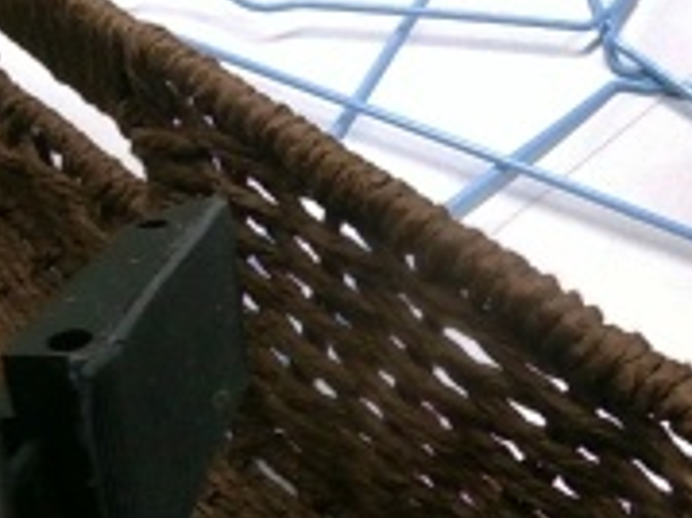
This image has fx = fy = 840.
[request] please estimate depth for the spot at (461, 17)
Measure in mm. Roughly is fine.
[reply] 387 mm
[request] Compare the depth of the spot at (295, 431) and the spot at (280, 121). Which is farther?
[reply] The spot at (295, 431)
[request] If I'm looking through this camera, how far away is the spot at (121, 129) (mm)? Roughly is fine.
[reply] 200 mm
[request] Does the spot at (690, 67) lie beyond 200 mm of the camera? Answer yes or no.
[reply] Yes
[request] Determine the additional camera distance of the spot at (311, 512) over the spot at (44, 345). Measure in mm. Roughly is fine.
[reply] 141 mm
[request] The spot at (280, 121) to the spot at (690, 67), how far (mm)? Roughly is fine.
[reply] 274 mm
